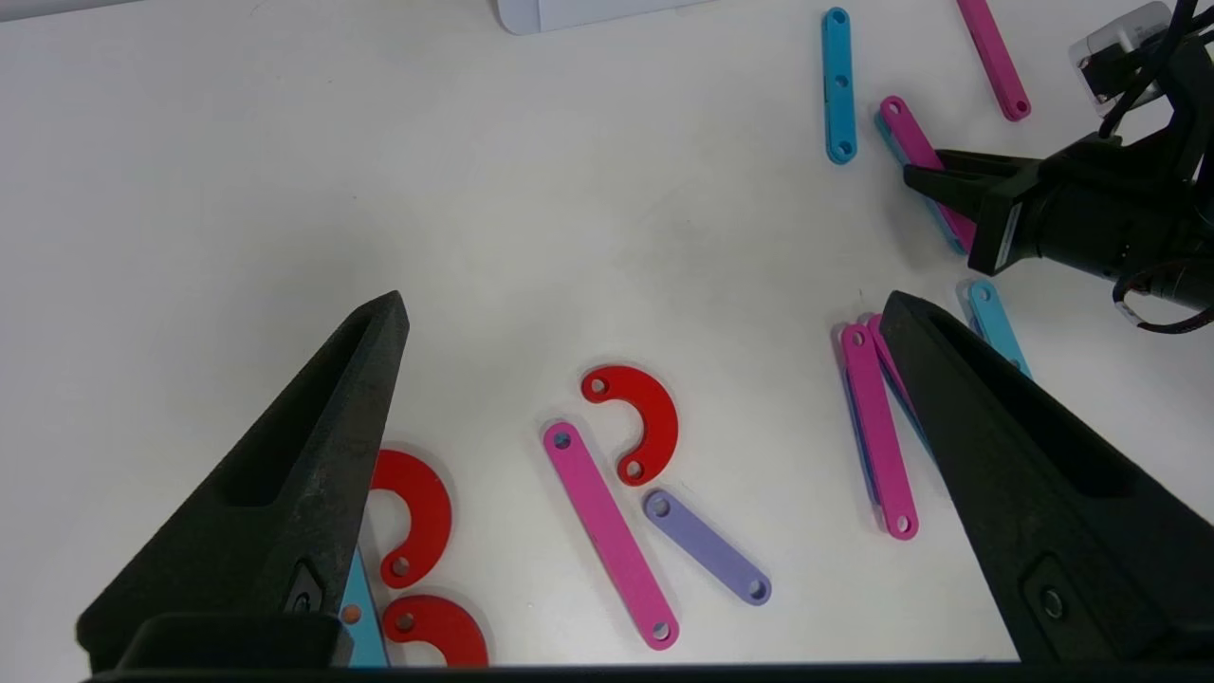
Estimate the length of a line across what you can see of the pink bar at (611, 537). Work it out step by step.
Real size ≈ 13.1 cm
Edges: (553, 426), (668, 647)
Size in pixels = √((668 − 553)² + (647 − 426)²) = 249 px
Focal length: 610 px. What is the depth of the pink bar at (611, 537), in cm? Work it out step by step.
Depth = focal length × real size ÷ size in pixels = 610 × 13.1 ÷ 249 = 32.1 cm
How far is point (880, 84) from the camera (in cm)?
43.7
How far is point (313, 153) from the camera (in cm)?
35.2
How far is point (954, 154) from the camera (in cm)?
41.0
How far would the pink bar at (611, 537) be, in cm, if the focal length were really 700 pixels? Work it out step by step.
Depth = focal length × real size ÷ size in pixels = 700 × 13.1 ÷ 249 = 36.8 cm
